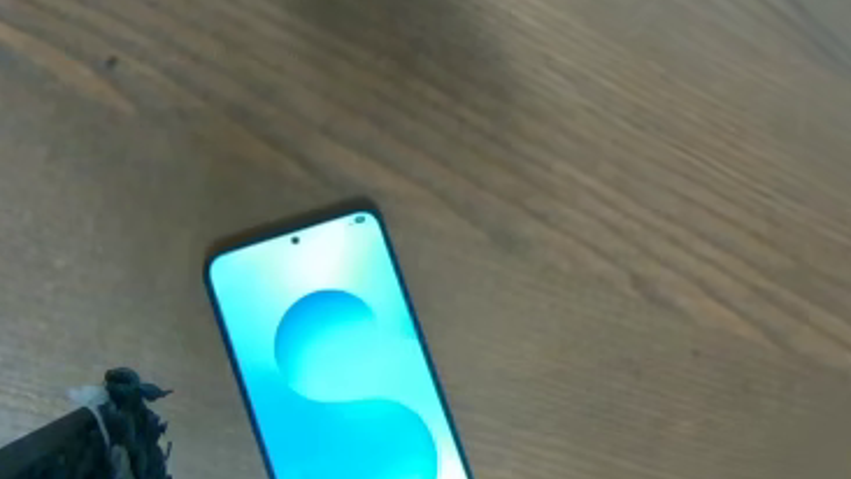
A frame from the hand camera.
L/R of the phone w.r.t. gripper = left
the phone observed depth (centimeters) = 30.3
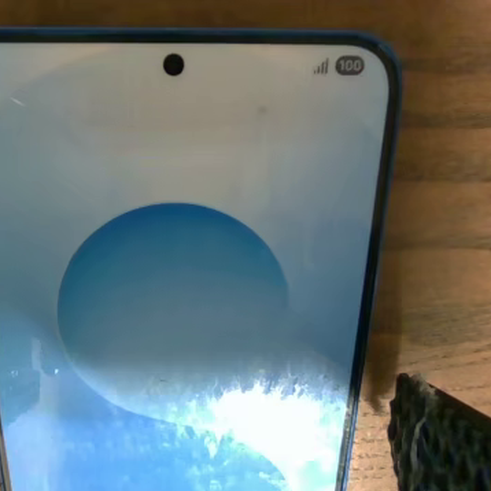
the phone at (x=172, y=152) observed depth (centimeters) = 7.4
